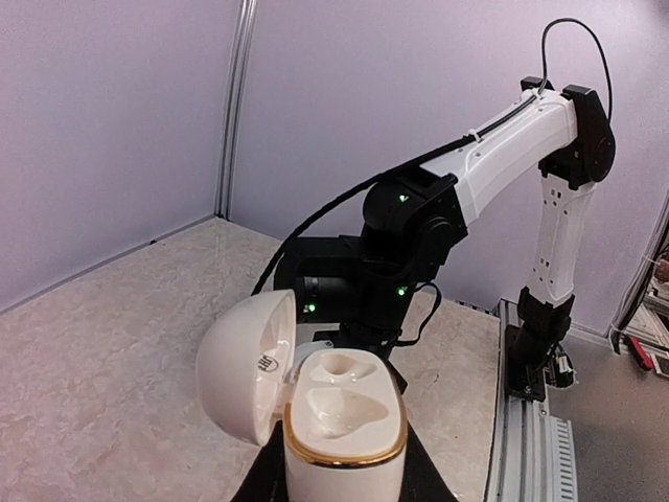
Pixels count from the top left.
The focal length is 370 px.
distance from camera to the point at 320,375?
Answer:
The distance between the lens and the point at 320,375 is 2.9 inches.
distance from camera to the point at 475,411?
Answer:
The distance between the lens and the point at 475,411 is 17.8 inches.
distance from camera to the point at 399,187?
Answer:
The distance between the lens and the point at 399,187 is 11.8 inches.
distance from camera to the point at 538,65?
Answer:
The distance between the lens and the point at 538,65 is 22.8 inches.
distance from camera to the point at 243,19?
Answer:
The distance between the lens and the point at 243,19 is 29.8 inches.
